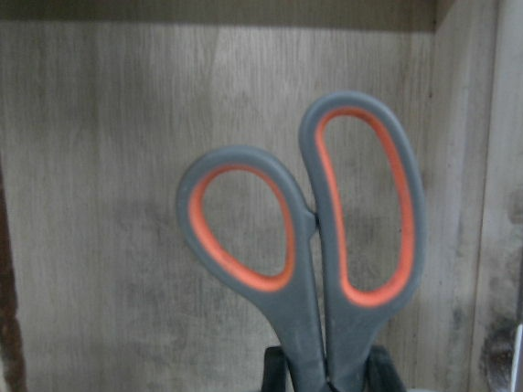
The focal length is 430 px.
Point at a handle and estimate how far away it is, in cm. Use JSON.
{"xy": [357, 312], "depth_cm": 14.2}
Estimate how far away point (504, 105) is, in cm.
16.8
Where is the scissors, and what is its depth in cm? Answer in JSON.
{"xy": [325, 375], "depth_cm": 14.8}
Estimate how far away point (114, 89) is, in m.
0.19
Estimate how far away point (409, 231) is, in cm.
14.8
